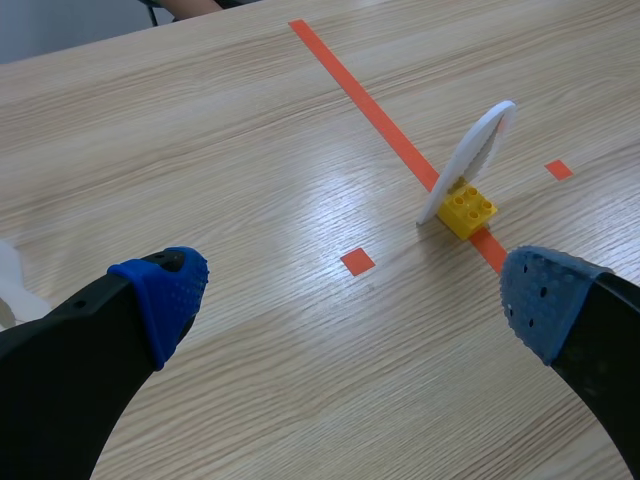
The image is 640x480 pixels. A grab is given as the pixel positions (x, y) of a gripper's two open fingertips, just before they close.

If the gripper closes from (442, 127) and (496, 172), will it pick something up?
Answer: Yes

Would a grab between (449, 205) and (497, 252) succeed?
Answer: No

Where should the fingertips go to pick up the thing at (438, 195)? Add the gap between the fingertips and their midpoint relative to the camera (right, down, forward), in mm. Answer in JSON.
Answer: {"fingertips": [[427, 132], [519, 162]], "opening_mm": 65, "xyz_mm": [104, -71, 273]}

